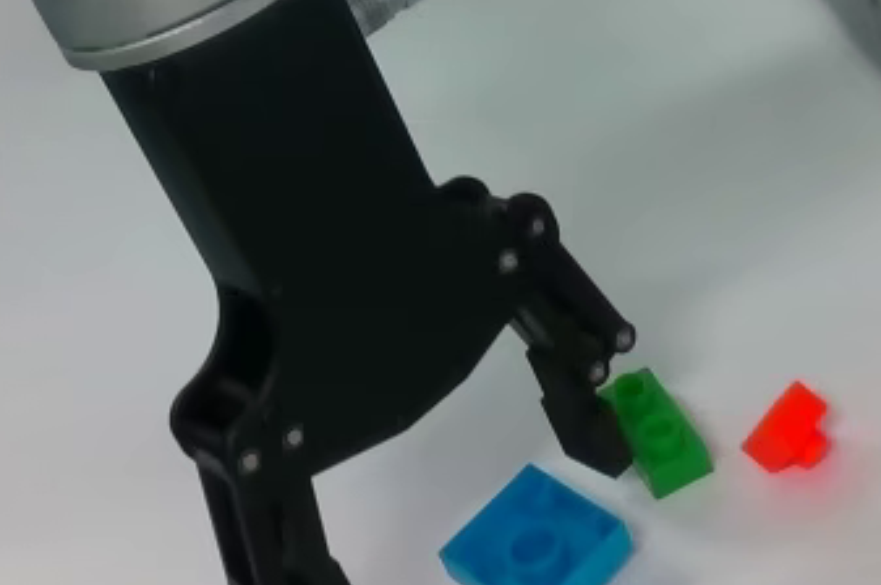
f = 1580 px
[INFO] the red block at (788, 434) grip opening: 2.0 cm
